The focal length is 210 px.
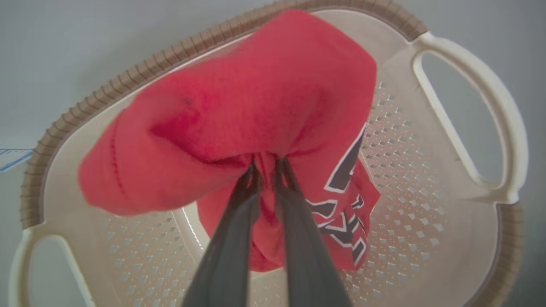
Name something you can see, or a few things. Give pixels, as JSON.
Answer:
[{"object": "clothes", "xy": [255, 98]}]

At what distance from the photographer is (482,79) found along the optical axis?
11.6 centimetres

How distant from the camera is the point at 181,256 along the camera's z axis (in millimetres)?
244

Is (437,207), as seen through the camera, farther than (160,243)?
No

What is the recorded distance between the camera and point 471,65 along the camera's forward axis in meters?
0.12

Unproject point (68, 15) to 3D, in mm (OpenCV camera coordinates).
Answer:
(-130, -85, 127)

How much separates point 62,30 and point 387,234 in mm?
324

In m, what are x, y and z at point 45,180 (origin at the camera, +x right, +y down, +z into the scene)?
(-0.156, 0.023, 0.138)

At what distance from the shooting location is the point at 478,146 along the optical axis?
10.79 inches

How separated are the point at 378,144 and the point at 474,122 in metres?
0.17

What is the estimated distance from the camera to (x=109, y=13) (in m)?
0.14

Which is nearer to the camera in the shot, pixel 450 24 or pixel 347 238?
pixel 347 238

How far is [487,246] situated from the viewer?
0.13m

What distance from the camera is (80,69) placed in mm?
173

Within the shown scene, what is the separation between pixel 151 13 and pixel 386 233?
292 millimetres

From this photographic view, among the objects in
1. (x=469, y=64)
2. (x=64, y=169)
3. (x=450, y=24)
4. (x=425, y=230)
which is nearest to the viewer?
(x=469, y=64)

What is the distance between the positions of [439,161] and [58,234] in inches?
11.50

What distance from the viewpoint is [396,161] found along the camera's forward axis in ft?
0.69
